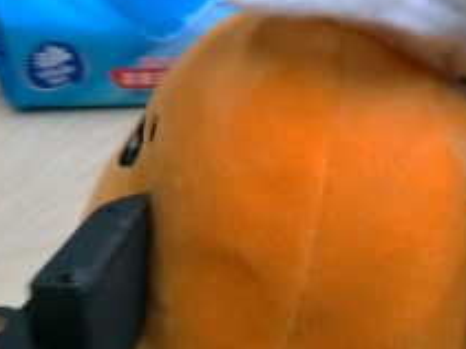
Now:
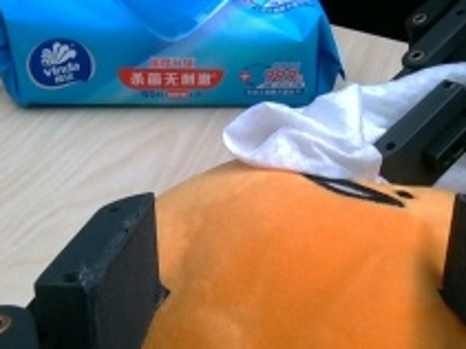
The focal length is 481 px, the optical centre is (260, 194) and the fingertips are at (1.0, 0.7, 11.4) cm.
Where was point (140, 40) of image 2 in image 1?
[130, 42]
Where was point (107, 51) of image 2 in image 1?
[99, 53]
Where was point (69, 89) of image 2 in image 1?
[64, 91]
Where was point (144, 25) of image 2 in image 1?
[134, 27]
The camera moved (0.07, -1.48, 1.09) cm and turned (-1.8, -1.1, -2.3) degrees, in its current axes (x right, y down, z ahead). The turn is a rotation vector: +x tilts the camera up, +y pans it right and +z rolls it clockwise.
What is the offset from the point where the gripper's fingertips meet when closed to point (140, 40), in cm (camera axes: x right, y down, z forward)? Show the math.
Same point in image 1: (130, 42)
Lens distortion: small
Corrected for the turn = (130, 42) rotated by (1.8, 1.1, 2.3) degrees = (145, 21)
Disparity in y = 21 - 40 = -19 px
Pixels from centre = 21 - 194 = -173 px
Depth = (focal length * move down - pixels from centre * move ahead) / disparity = (481 * (-1.48) - (-173) * 1.09) / (-19) = (-711.88 - (-188.57)) / (-19) = -523.31 / (-19) = 27.5 cm
Right of the camera = (x - centre x) * depth / focal length = (140 - 260) * 27.5 / 481 = -6.9 cm
Down from the camera = (y - centre y) * depth / focal length = (40 - 194) * 27.5 / 481 = -8.8 cm
Offset = (right, down, depth) - fingertips = (-6.9, -8.8, 27.5) - (1.0, 0.7, 11.4) = (-7.9, -9.5, 16.1) cm
Between the fingers? no
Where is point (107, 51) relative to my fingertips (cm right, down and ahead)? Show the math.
Same point in image 1: (99, 53)
Lens distortion: small
Corrected for the turn = (99, 53) rotated by (1.8, 1.1, 2.3) degrees = (114, 31)
Disparity in y = 31 - 51 = -20 px
Pixels from centre = 31 - 194 = -163 px
Depth = (focal length * move down - pixels from centre * move ahead) / disparity = (481 * (-1.48) - (-163) * 1.09) / (-20) = (-711.88 - (-177.67)) / (-20) = -534.21 / (-20) = 26.7 cm
Right of the camera = (x - centre x) * depth / focal length = (107 - 260) * 26.7 / 481 = -8.5 cm
Down from the camera = (y - centre y) * depth / focal length = (51 - 194) * 26.7 / 481 = -7.9 cm
Offset = (right, down, depth) - fingertips = (-8.5, -7.9, 26.7) - (1.0, 0.7, 11.4) = (-9.5, -8.6, 15.3) cm
Between the fingers? no
